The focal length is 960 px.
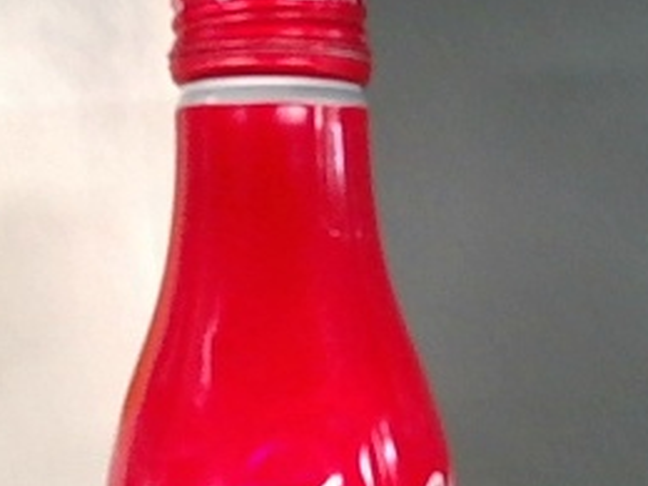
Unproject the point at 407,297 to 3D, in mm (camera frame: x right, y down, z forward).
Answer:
(27, 18, 306)

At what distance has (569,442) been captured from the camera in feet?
1.034

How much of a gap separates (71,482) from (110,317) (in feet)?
0.192

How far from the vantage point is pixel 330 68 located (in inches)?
4.92

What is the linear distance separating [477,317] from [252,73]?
19.9 cm

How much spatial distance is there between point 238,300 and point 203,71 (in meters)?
0.030

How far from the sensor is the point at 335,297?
0.399 ft

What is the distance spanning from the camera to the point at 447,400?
1.024ft

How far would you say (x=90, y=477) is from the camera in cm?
31.2

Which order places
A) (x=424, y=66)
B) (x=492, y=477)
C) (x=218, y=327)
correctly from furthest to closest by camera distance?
(x=492, y=477)
(x=424, y=66)
(x=218, y=327)

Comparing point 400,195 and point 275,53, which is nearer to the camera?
point 275,53

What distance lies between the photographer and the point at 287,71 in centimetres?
12.3

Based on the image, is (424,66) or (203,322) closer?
(203,322)

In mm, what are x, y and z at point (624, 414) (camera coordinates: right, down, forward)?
(100, 57, 314)

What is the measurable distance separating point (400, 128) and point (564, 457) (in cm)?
12.3

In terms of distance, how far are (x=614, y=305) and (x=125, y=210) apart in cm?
15.7

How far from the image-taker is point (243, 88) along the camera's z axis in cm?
12.3

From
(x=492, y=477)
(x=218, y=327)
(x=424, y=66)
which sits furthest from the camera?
(x=492, y=477)

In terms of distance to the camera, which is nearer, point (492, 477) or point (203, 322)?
point (203, 322)

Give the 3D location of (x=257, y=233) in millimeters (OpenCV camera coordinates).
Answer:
(-8, -1, 121)

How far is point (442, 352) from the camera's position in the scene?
0.309 m

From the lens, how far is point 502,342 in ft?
1.013
